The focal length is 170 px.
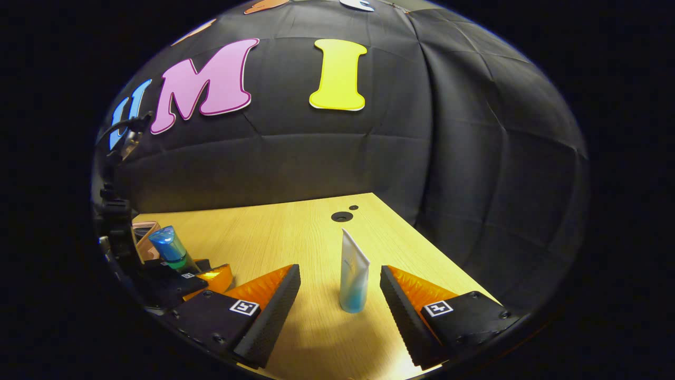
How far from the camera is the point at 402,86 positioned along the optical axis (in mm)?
423

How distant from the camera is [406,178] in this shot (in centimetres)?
57.6

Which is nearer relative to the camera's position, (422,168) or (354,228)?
(354,228)

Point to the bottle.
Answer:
(167, 244)

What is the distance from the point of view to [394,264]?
25.2 centimetres

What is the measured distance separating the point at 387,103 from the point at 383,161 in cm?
22.0

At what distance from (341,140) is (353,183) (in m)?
0.161

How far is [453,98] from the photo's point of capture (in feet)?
1.328

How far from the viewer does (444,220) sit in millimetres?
547

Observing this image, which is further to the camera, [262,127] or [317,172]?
[317,172]

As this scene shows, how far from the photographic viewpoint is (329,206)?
0.484 metres

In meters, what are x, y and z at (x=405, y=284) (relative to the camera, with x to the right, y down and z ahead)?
(0.050, 0.076, 0.103)

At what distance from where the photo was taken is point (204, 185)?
1.324 ft

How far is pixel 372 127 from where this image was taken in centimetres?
46.3

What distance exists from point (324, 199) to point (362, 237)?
0.238 meters

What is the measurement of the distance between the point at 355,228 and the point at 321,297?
0.658 feet

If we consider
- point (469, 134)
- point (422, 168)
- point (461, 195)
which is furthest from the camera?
point (422, 168)

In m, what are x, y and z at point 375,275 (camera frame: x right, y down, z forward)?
(0.057, 0.144, 0.233)
